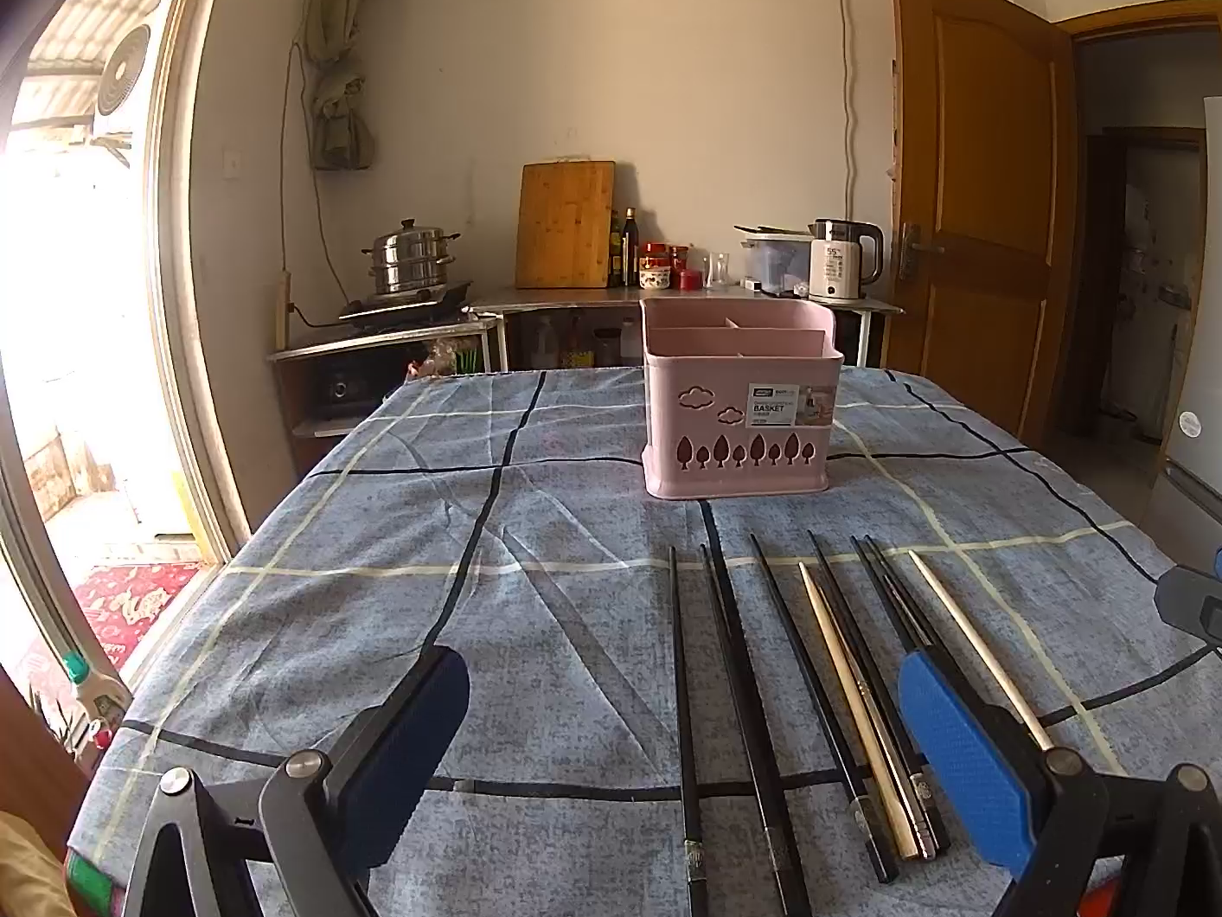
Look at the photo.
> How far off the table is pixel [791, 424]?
~2.0 inches.
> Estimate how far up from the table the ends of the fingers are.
~4.0 inches.
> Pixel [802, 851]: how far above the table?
~0.0 inches.
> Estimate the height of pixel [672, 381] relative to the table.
~3.4 inches.
